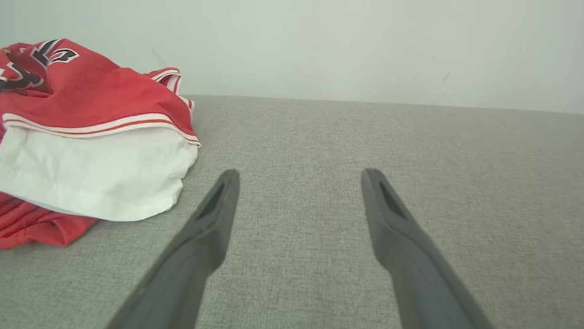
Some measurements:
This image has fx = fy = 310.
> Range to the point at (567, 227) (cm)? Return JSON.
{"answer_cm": 23.2}
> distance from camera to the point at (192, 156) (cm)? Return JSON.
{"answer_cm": 30.3}
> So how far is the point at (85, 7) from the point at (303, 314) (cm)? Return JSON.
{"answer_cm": 69.0}
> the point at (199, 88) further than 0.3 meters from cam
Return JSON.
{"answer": true}
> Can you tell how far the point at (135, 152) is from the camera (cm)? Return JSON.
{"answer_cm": 25.8}
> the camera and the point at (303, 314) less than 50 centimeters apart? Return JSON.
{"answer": true}
